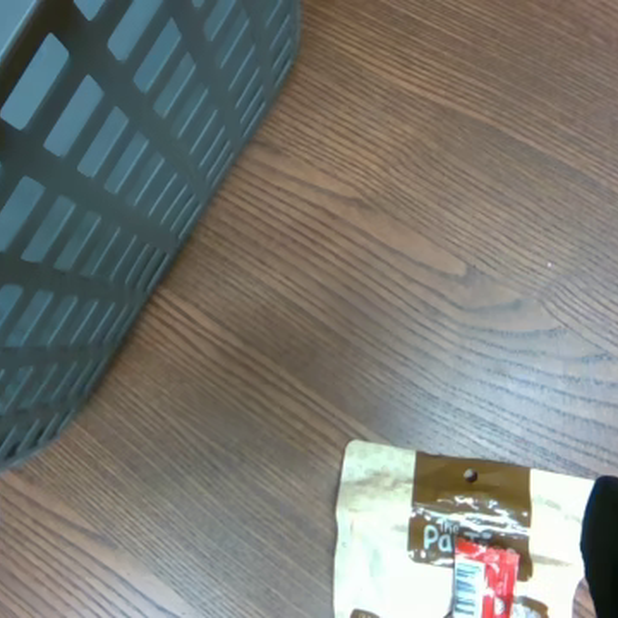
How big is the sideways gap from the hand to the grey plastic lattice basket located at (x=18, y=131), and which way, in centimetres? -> 7.2 cm to the left
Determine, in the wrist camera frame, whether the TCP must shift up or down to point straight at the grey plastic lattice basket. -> up
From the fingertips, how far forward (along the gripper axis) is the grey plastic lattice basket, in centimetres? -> approximately 8.7 cm
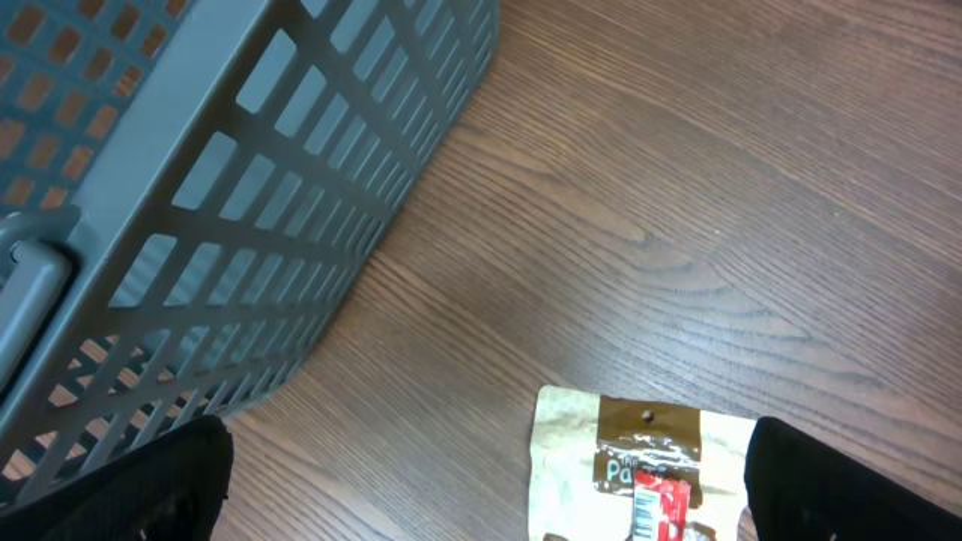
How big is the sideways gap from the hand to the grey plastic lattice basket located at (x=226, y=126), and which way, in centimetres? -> 7.5 cm to the left
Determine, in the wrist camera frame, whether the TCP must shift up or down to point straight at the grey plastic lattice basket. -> up
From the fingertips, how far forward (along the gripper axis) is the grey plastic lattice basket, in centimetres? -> approximately 7.6 cm
